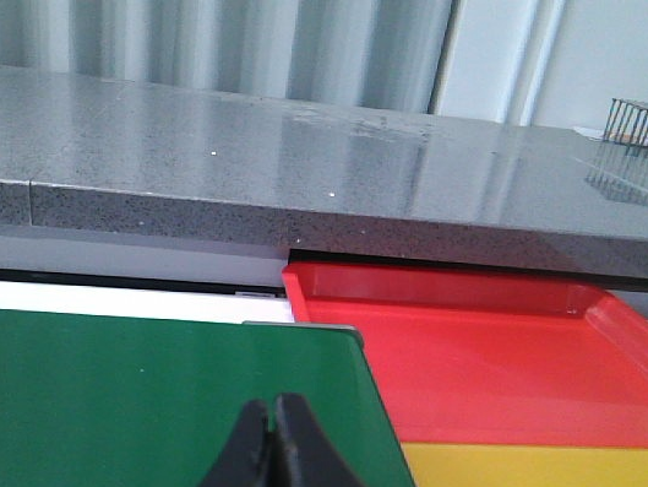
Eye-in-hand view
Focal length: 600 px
If the gripper moves 20 cm in the direction it points, is it still short of the red tray at (483, 358), or not? Yes or no?
yes

Align with the red tray at (483, 358): left or right? Reply in plain English.
In this image, the red tray at (483, 358) sits on the gripper's right.

